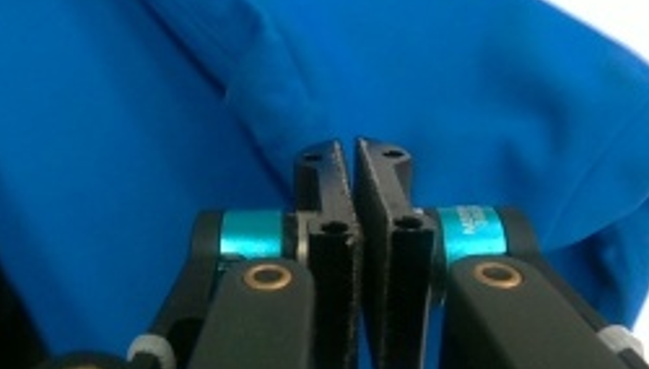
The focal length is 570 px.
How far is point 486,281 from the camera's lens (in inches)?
2.82

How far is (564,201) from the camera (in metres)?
0.156

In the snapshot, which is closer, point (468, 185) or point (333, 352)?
point (333, 352)

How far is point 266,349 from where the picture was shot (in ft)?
0.191

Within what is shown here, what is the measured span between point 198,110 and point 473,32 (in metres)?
0.095

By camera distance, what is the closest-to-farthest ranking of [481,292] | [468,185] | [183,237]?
[481,292] < [183,237] < [468,185]

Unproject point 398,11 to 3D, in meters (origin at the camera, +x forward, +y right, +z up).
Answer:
(0.195, 0.025, 0.059)

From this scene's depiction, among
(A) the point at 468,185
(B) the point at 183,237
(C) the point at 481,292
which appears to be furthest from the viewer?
(A) the point at 468,185

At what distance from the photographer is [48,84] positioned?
172mm

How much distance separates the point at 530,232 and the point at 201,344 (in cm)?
5.4

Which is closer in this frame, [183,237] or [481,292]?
[481,292]

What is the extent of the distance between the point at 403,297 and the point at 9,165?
0.126m

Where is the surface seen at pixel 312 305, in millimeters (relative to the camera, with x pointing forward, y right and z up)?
(66, -1, -14)

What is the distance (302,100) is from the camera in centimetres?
16.0

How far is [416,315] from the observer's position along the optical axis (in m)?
0.088

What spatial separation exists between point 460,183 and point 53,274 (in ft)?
0.382

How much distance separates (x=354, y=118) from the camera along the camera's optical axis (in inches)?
6.74

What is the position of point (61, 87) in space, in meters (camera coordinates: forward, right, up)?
(0.171, -0.082, 0.030)

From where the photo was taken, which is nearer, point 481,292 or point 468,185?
point 481,292

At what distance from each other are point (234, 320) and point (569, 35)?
0.166 meters

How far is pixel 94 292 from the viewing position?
0.461ft

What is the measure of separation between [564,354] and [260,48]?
126 millimetres

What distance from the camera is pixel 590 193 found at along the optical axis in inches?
6.18
